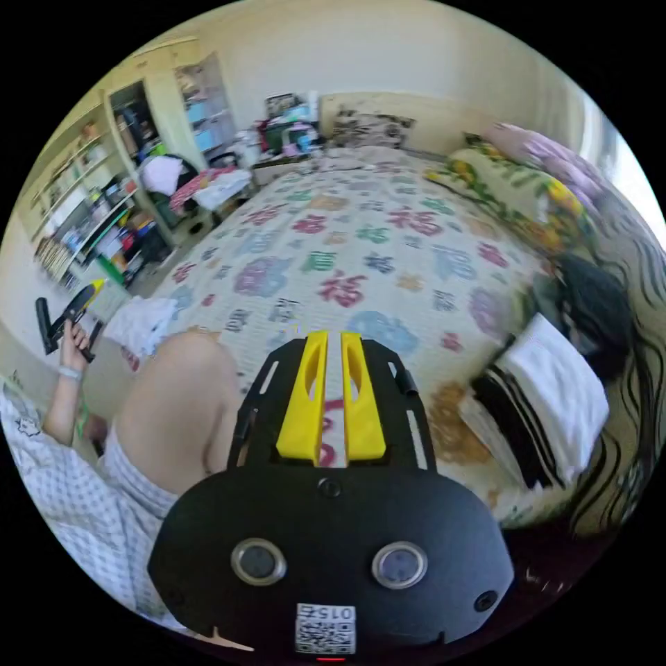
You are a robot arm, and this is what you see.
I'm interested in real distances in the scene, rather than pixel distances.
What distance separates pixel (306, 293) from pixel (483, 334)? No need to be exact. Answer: 480 mm
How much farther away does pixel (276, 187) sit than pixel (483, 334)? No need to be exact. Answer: 638 mm
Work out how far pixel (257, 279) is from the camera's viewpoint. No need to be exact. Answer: 582 mm
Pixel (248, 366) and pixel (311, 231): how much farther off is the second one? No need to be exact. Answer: 249 mm
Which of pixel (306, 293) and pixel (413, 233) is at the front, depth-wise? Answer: pixel (306, 293)
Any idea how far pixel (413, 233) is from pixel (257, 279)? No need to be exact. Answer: 568 mm
